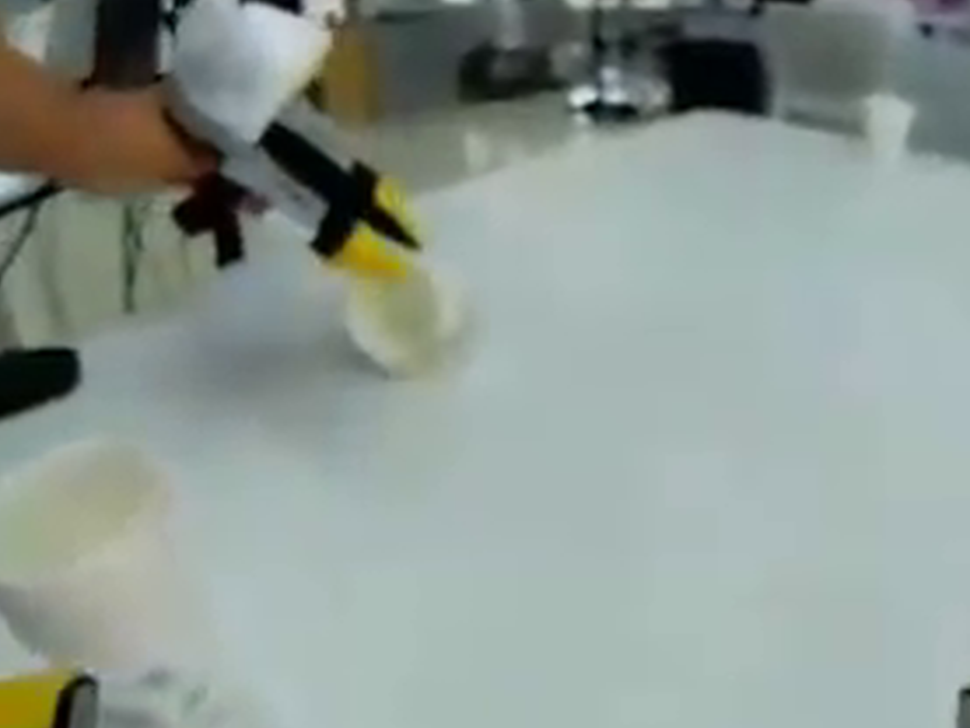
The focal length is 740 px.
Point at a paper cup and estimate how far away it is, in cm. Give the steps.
Position in the image: (407, 320)
Edge pixels: (344, 322), (463, 322)
Span in the image = 463 - 344 = 119 px
Actual span ≈ 8.0 cm
Distance from the camera = focal length · actual span / span in the image = 740 · 8.0 / 119 = 49.7 cm
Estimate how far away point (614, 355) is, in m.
0.484
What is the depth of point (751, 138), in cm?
103.8
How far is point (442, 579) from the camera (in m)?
0.317
